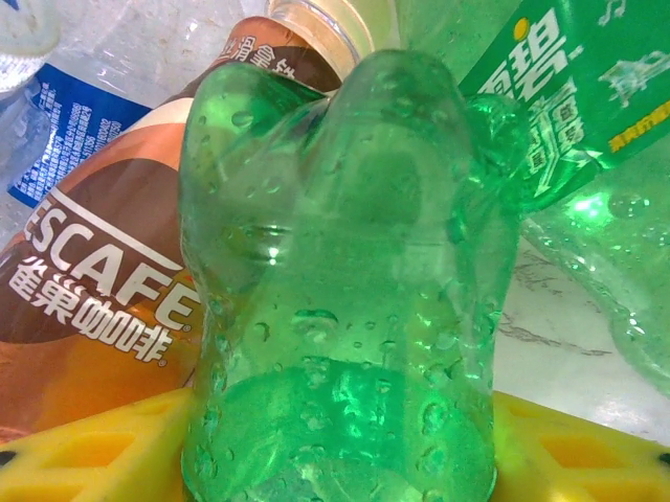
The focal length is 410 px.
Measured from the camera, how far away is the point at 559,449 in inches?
2.75

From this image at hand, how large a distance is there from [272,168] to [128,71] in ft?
0.261

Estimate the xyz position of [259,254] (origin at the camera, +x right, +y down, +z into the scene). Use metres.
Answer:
(-0.011, 0.000, 0.060)

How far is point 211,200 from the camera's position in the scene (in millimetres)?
63

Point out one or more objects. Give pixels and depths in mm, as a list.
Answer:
- green bottle (345, 293): 59 mm
- brown Nescafe bottle (95, 283): 79 mm

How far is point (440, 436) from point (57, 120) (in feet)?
0.386

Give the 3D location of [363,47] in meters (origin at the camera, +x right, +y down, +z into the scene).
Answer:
(0.007, -0.053, 0.106)

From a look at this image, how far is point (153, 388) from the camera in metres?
0.085

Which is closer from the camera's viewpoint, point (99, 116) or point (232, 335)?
point (232, 335)

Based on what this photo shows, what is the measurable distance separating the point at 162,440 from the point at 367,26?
10.4cm

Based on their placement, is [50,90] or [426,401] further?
[50,90]

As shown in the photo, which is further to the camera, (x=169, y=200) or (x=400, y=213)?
(x=169, y=200)

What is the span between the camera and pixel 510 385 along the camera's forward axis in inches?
5.33

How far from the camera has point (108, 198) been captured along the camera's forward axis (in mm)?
83

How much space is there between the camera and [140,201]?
3.27 inches

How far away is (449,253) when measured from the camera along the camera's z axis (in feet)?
0.202

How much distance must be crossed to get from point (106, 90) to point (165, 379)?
0.259 feet

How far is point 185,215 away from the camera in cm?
6.5
